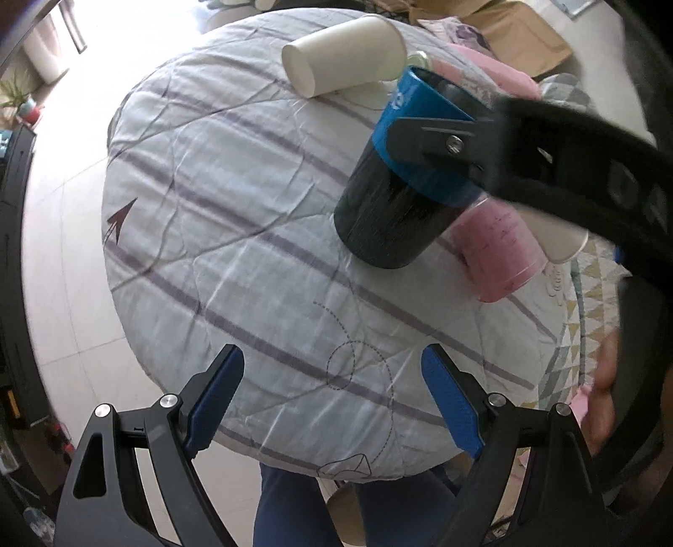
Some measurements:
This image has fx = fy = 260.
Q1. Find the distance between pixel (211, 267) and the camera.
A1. The depth is 15 centimetres.

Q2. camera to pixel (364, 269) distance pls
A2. Approximately 17 centimetres.

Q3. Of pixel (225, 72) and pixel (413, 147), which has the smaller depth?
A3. That's pixel (413, 147).

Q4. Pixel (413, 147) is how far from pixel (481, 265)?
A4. Close to 12 centimetres.

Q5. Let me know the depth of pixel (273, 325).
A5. That's 15 centimetres.

